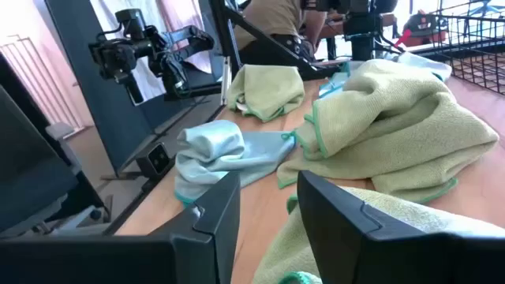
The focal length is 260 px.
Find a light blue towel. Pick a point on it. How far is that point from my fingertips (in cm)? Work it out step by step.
Where the fingertips would meet: at (276, 184), depth: about 10.9 cm
Light blue towel: at (223, 150), depth: about 39.7 cm
Ahead = object depth - fingertip depth = 39.7 - 10.9 = 28.8 cm
Right of the fingertips: about -5.4 cm
Down from the fingertips: about -0.3 cm
Straight-line distance = sqrt(ahead^2 + right^2 + down^2) = sqrt(28.8^2 + (-5.4)^2 + (-0.3)^2) = 29.3 cm
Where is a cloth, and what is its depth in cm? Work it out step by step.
Location: (265, 94)
Opposite edges: (227, 92), (304, 95)
Span in pixels = sqrt((304 - 227)^2 + (95 - 92)^2) = 77 px
Physical span: about 18.2 cm
Depth = focal length * physical span / span in pixels = 260 * 18.2 / 77 = 61.5 cm
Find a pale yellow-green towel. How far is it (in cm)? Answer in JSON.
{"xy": [288, 259], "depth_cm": 17.5}
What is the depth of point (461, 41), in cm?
66.3
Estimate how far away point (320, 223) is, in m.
0.084
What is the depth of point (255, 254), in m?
0.256
